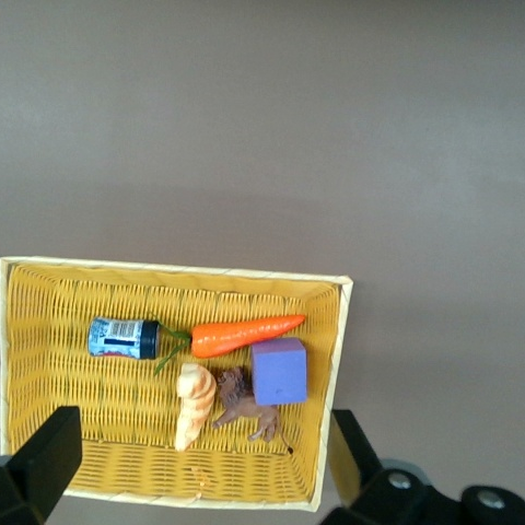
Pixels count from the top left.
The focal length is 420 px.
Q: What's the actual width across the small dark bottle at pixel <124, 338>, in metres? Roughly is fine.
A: Probably around 0.04m.
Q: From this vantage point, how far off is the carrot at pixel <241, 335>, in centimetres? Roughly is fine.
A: Close to 51cm.
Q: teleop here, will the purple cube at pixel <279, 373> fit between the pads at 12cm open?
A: Yes
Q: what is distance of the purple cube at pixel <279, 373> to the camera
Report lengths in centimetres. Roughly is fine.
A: Approximately 49cm.
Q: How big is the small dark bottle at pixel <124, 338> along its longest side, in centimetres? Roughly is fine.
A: It's about 8cm long.
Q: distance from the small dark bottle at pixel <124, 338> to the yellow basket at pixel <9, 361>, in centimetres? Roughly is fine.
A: About 13cm, straight-line.
